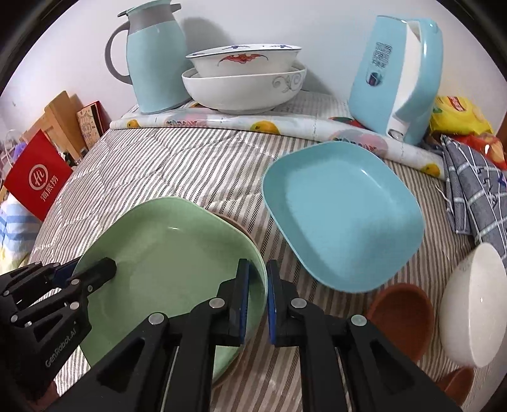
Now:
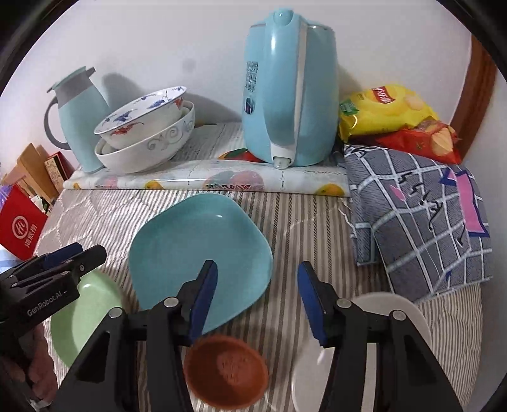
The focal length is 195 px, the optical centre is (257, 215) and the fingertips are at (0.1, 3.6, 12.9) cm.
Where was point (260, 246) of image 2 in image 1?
[411, 206]
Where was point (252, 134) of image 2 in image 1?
[366, 105]
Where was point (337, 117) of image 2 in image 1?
[431, 112]
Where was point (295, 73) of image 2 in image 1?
[440, 68]
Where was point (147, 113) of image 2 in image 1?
[272, 50]
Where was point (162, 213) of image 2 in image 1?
[296, 152]
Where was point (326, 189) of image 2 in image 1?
[430, 167]
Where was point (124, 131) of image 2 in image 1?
[244, 59]
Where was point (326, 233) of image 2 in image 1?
[429, 204]
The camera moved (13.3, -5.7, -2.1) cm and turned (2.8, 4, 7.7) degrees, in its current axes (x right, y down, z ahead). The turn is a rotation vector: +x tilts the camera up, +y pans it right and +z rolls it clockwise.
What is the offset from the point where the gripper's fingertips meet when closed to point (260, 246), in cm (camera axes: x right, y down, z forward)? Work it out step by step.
Match in image 1: (411, 206)
Lens distortion: too large to triangulate
Depth: about 18.7 cm
Right of the camera = (x - centre x) * depth / focal length = (260 - 257) * 18.7 / 195 = 0.3 cm
Down from the camera = (y - centre y) * depth / focal length = (246 - 215) * 18.7 / 195 = 3.0 cm
From the fingertips = (right, down, depth) - fingertips = (0.3, 3.0, 18.7) - (0.1, 3.6, 12.9) = (0.2, -0.6, 5.8) cm
Between the fingers? no
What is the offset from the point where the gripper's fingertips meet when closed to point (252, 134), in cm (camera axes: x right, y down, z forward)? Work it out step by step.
Match in image 1: (366, 105)
Lens distortion: too large to triangulate
Depth: about 25.5 cm
Right of the camera: about -0.8 cm
Down from the camera: about -11.3 cm
From the fingertips = (right, down, depth) - fingertips = (-0.8, -11.3, 25.5) - (0.1, 3.6, 12.9) = (-0.9, -14.9, 12.6) cm
Between the fingers? no
